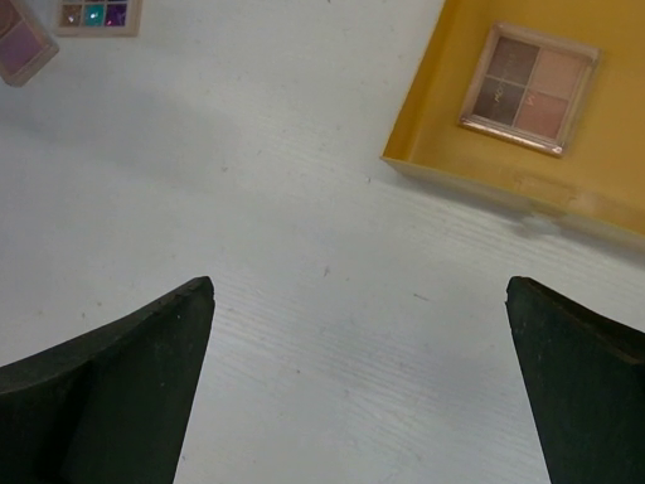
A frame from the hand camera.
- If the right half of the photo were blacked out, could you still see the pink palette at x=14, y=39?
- yes
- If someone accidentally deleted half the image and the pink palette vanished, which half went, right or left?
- left
